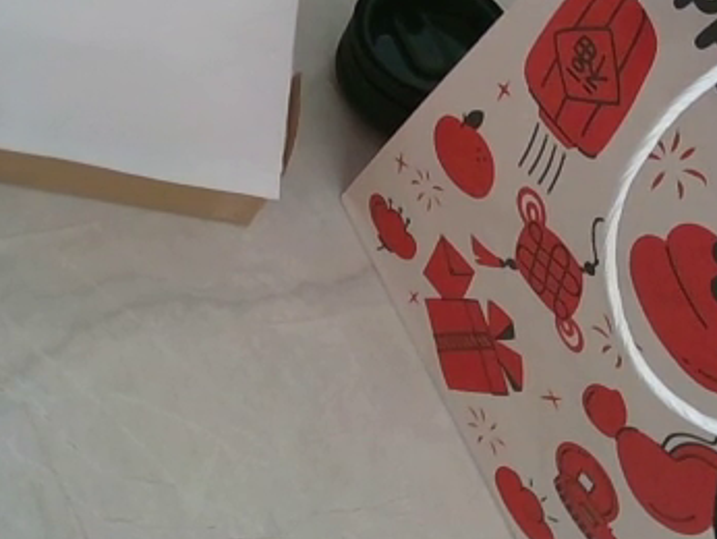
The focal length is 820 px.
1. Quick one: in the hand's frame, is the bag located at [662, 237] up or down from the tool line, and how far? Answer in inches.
2.2 inches down
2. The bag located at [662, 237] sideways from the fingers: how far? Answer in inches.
4.0 inches right
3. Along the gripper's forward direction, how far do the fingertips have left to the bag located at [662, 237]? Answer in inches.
5.9 inches
